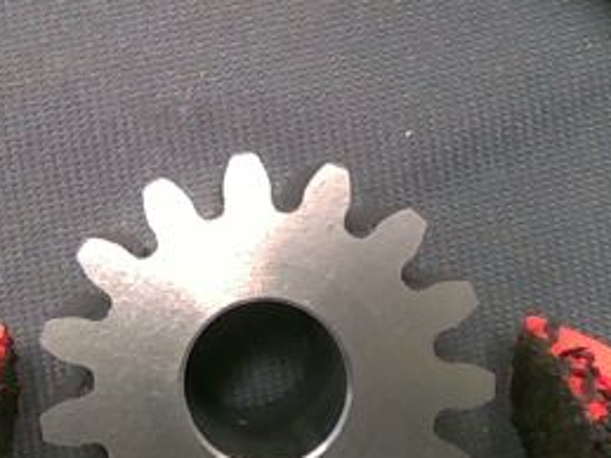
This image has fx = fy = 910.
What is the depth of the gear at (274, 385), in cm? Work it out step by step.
Physical size ≈ 3.6 cm
Opposite edges: (93, 385), (491, 385)
Apparent size = 491 - 93 = 398 px
Depth = focal length * physical size / apparent size = 910 * 3.6 / 398 = 8.2 cm
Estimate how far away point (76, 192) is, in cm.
10.6
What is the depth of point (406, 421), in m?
0.08
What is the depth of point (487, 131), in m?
0.11
